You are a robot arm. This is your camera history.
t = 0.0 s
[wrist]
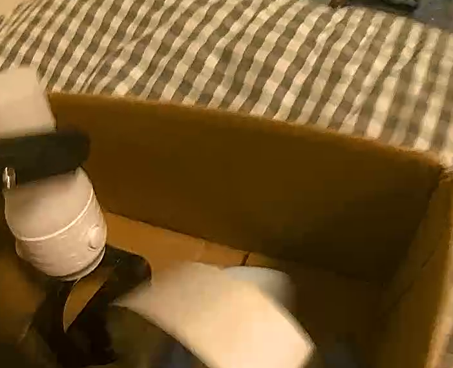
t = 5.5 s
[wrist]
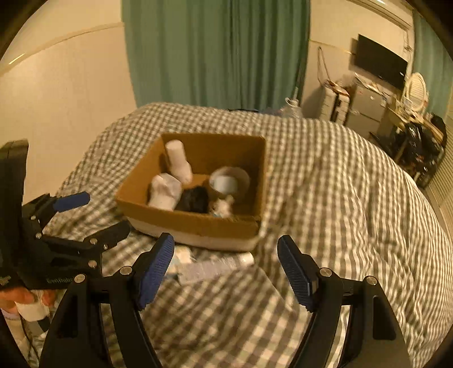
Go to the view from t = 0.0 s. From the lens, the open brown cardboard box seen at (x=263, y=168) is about 0.18 meters away.
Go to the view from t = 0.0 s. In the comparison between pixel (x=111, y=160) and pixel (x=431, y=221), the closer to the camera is pixel (x=431, y=221).
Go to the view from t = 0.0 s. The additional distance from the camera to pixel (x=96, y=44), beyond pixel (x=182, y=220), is 0.08 meters.
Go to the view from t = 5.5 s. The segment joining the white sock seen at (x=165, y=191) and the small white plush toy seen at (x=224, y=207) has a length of 0.10 meters.
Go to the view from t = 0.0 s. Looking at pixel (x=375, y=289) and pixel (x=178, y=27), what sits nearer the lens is pixel (x=375, y=289).
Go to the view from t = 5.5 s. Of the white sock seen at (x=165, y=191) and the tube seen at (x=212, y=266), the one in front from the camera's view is the tube.
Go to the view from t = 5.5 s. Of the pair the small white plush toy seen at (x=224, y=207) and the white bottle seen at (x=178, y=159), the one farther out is the white bottle.
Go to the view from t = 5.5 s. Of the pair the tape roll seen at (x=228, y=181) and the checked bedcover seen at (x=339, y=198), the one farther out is the tape roll.
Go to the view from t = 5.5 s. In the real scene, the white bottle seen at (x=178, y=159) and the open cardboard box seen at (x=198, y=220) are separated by 0.17 meters, point to point.
